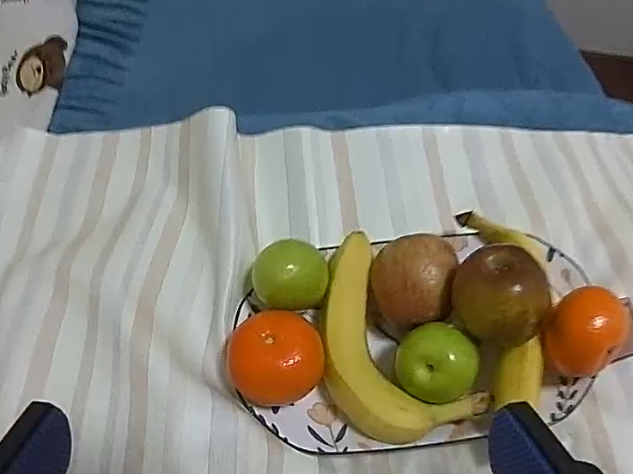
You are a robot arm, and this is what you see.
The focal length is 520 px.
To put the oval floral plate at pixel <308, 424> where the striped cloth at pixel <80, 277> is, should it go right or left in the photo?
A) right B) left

B

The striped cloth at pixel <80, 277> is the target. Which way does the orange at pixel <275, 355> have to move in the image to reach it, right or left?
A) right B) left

B

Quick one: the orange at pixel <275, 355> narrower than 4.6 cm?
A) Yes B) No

B

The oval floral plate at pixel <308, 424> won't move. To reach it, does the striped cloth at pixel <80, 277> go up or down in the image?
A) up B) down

B

